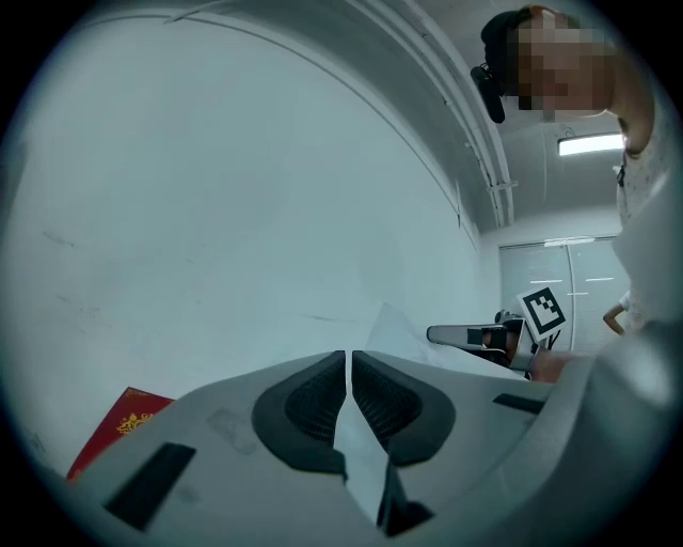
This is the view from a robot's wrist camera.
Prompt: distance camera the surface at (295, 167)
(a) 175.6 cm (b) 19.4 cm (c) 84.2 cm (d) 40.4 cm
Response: (d)

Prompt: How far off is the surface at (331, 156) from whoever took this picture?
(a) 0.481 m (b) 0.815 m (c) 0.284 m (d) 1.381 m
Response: (a)

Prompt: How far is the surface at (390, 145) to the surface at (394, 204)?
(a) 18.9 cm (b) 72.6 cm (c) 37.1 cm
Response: (c)

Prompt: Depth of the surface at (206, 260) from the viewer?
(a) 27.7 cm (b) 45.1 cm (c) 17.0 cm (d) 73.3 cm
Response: (a)

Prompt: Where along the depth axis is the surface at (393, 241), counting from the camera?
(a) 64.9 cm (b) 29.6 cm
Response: (a)

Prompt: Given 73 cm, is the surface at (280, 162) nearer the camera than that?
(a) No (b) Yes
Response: (b)

